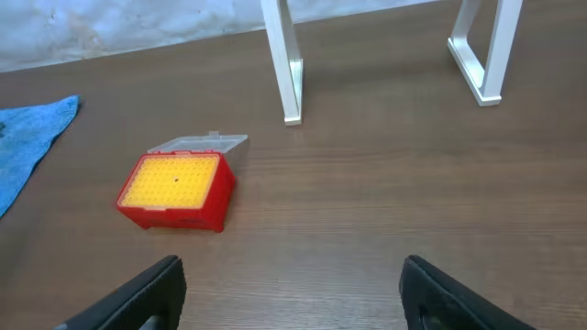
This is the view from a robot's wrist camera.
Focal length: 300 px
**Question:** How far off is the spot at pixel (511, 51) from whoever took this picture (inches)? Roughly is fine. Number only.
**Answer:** 19

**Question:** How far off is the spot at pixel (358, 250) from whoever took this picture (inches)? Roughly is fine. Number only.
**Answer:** 13

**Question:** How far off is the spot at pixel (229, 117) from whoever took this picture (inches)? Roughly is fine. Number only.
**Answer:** 20

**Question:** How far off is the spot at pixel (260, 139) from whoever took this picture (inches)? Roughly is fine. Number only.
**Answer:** 18

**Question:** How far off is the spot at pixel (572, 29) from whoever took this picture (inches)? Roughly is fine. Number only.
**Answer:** 19

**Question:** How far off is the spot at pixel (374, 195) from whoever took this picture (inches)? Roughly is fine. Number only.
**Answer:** 14

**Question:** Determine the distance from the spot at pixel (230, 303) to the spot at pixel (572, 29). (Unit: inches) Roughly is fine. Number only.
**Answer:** 26

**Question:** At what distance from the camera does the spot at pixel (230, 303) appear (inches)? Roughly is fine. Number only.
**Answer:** 13

